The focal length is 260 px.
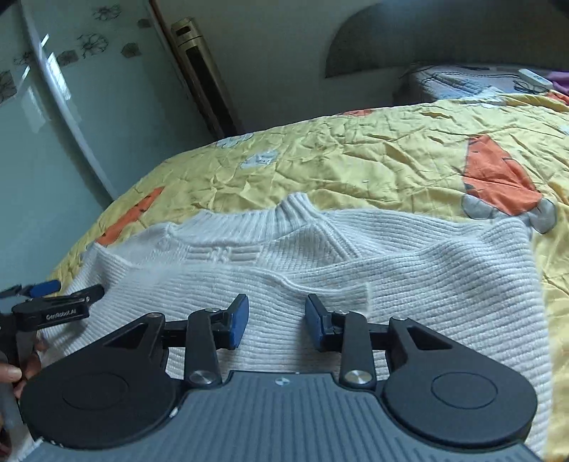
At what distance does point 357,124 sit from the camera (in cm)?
42.5

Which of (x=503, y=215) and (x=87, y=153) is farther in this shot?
(x=87, y=153)

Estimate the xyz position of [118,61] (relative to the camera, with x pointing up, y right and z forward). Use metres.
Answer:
(0.792, -0.728, 0.821)

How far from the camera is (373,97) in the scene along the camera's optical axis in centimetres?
109.7

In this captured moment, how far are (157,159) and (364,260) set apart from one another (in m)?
1.169

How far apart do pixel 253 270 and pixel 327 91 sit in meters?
1.223

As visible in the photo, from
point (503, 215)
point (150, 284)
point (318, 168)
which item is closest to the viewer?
point (503, 215)

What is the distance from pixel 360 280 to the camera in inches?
6.48

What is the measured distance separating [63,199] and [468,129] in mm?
1121

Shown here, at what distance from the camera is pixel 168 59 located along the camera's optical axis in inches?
43.81

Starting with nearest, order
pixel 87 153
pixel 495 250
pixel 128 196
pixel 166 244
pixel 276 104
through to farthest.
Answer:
1. pixel 495 250
2. pixel 166 244
3. pixel 128 196
4. pixel 87 153
5. pixel 276 104

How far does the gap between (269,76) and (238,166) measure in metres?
0.981

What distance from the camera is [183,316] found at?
182 millimetres

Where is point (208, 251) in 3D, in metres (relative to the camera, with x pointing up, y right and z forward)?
(-0.014, -0.073, 0.262)

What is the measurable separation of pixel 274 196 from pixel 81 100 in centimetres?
97.1

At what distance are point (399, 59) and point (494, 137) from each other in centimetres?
98.0

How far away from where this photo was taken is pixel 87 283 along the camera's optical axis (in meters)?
0.283

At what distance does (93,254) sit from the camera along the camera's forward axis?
12.10 inches

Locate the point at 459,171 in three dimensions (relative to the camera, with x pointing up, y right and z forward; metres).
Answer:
(0.074, 0.198, 0.237)

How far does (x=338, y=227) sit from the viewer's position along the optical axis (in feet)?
0.718

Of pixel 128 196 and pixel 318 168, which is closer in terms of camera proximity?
pixel 318 168

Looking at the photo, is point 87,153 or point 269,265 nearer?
point 269,265

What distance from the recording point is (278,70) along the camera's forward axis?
1.121 metres
